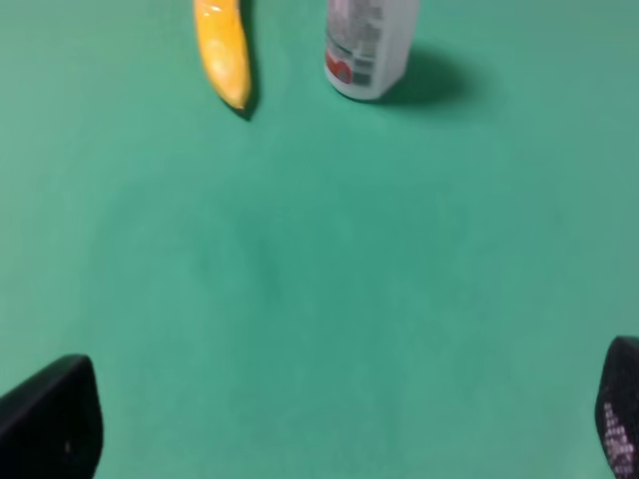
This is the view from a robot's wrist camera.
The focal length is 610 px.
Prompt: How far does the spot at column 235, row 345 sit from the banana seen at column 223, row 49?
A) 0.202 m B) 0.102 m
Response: A

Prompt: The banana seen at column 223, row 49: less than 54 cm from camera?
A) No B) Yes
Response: B

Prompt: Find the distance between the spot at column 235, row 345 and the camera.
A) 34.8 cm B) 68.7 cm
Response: A

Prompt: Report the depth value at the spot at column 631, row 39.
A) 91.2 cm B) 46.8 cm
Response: B

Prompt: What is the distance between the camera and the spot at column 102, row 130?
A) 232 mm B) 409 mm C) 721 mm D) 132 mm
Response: B

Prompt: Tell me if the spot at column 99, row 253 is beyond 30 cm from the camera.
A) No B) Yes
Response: B

